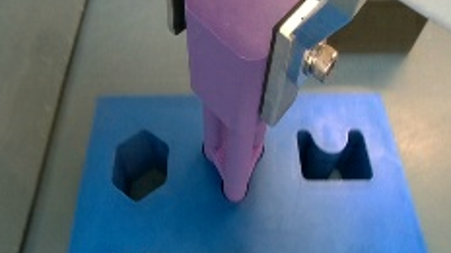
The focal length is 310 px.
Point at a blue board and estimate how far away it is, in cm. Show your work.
Pixel: (327, 218)
Edges: (74, 229), (418, 229)
Span in pixels = 418 - 74 = 344 px
Real span ≈ 22.5 cm
Distance from the camera = focal length × real span / span in pixels = 310 × 22.5 / 344 = 20.3 cm
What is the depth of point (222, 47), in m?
0.124
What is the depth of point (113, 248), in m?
0.194
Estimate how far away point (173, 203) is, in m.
0.206
